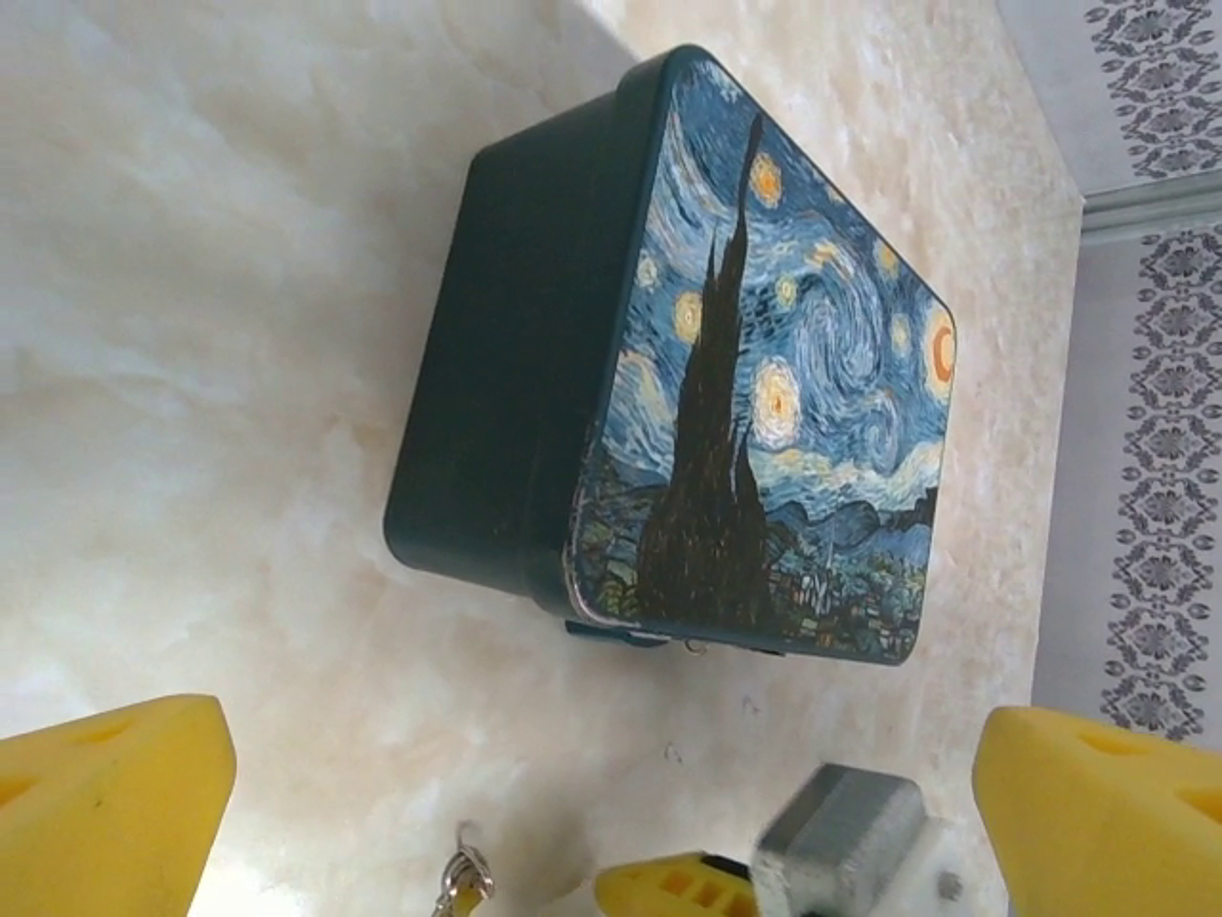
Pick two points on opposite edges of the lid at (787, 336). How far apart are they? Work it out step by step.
Actual size ≈ 12.6 cm
Edge pixels: (732, 642), (817, 170)
Size in pixels = √((817 − 732)² + (642 − 170)²) = 480 px
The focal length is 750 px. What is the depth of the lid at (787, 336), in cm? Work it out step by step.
Depth = focal length × actual size / size in pixels = 750 × 12.6 / 480 = 19.7 cm
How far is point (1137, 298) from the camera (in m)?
0.725
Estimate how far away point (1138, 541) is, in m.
0.669
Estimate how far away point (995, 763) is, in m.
0.091
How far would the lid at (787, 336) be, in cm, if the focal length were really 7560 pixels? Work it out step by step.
Depth = focal length × actual size / size in pixels = 7560 × 12.6 / 480 = 198.4 cm
